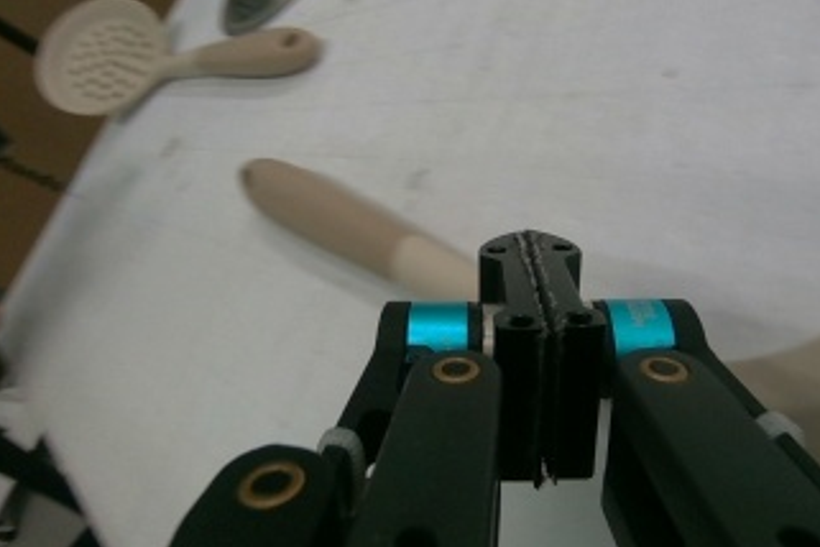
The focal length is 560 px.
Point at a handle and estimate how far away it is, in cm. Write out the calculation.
Location: (348, 228)
Edge pixels: (345, 260), (374, 203)
Size in pixels = sqrt((374 - 345)**2 + (260 - 203)**2) = 64 px
Physical size ~ 2.1 cm
Depth = focal length * physical size / size in pixels = 560 * 2.1 / 64 = 18.4 cm
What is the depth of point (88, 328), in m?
0.309
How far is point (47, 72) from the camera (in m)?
0.430
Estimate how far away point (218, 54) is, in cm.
31.3
